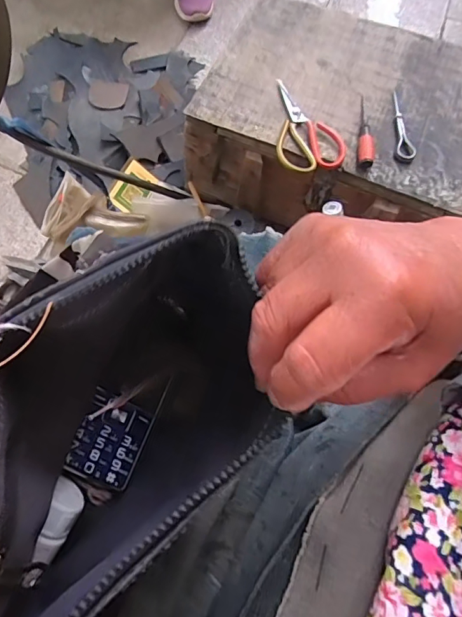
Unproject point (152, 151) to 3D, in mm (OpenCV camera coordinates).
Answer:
(-158, -317, 848)

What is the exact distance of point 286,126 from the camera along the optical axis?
67.6 cm

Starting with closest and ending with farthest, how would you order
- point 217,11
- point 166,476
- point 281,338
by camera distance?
point 281,338 < point 166,476 < point 217,11

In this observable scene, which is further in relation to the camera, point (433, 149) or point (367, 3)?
point (367, 3)

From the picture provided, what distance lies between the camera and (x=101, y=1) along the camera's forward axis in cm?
97.7

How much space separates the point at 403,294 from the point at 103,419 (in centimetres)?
22.3

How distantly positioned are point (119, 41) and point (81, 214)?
522 millimetres

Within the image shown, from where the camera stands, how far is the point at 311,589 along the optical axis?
0.906 ft

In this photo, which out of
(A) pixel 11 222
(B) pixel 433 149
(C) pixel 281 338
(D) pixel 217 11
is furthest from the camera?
(D) pixel 217 11

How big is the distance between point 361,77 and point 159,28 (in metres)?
0.552

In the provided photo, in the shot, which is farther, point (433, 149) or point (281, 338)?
point (433, 149)

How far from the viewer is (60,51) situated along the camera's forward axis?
2.873 ft

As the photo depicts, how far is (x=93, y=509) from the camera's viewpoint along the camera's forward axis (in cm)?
32.0

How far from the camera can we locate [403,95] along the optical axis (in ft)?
2.341

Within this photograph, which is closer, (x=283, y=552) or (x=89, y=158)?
(x=283, y=552)

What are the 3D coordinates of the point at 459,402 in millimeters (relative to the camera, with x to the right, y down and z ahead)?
(124, 48, 275)

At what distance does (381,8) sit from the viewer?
3.378 ft

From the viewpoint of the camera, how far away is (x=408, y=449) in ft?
0.952

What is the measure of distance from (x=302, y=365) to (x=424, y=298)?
0.052 meters

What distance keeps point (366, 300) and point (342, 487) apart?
0.533ft

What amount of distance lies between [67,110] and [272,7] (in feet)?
1.489

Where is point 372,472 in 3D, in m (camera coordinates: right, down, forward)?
(0.080, 0.091, 0.293)

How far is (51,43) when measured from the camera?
2.870ft
